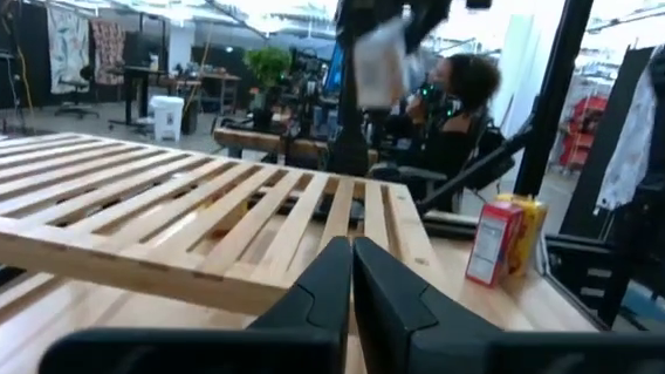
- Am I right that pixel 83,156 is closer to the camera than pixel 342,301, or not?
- no
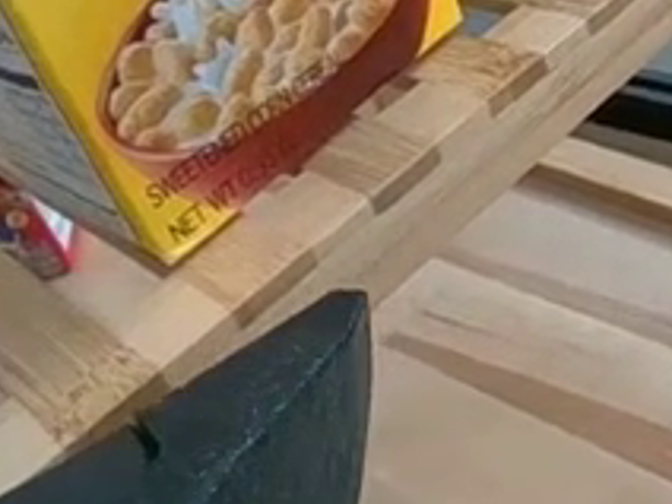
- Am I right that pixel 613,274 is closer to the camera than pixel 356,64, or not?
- no
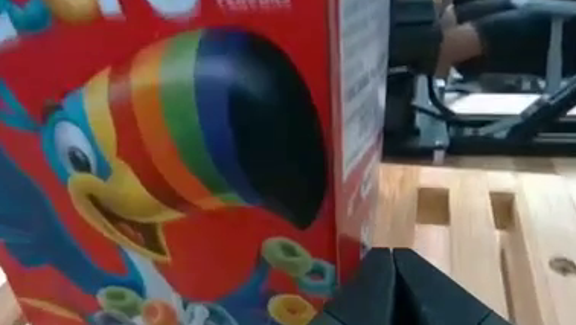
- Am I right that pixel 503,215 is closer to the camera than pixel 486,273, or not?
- no
